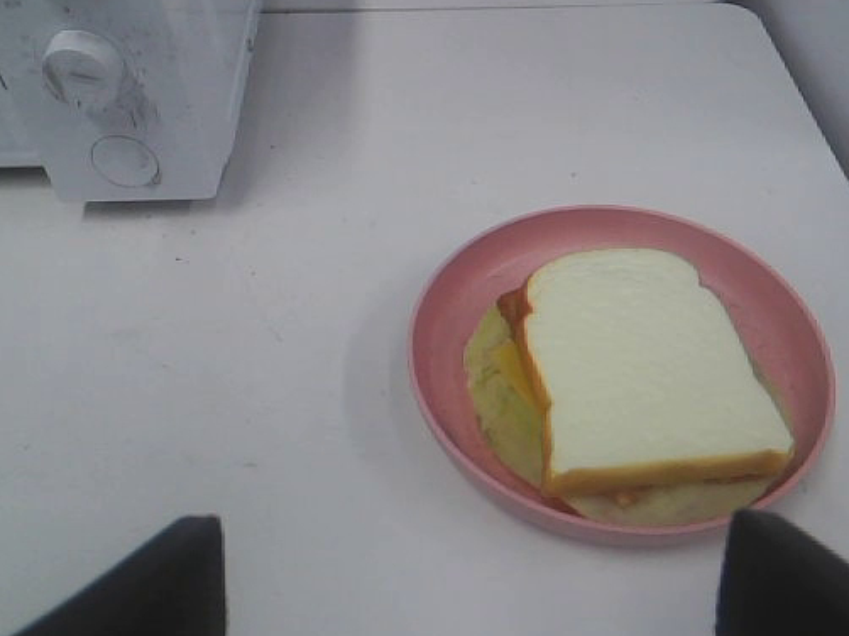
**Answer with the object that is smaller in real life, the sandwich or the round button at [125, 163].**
round button

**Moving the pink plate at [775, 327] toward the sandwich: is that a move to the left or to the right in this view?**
left

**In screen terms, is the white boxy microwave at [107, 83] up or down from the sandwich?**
up

